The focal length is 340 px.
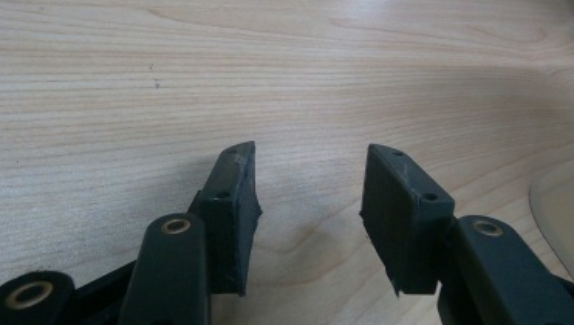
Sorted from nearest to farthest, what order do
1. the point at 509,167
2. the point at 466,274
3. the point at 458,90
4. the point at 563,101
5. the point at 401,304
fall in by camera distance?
the point at 466,274, the point at 401,304, the point at 509,167, the point at 458,90, the point at 563,101

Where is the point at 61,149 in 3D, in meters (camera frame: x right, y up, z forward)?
(-0.068, 0.004, 0.099)

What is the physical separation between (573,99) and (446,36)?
0.102m

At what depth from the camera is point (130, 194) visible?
0.100m

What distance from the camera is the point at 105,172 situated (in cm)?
10.1

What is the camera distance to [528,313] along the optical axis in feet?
0.161

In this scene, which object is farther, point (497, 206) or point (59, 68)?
point (497, 206)

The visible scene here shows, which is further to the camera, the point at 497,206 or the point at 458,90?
the point at 458,90

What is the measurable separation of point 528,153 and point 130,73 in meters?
0.197

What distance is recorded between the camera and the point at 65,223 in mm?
90

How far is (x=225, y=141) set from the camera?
0.121 m

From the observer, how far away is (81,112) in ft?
0.352

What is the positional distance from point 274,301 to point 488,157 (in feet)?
0.430

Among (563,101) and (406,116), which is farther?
(563,101)

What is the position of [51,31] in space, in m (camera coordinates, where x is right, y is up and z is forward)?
(-0.085, 0.047, 0.119)

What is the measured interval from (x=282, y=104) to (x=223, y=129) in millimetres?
29

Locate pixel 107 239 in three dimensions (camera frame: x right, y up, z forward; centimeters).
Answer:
(-5.0, -2.1, 9.2)

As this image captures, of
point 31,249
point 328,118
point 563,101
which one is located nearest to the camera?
point 31,249

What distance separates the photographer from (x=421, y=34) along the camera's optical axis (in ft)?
0.679

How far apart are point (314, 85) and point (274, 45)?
2.7cm

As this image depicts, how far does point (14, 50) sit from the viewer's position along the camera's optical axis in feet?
0.362

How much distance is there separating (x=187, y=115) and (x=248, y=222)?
0.184ft

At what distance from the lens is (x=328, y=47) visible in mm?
169
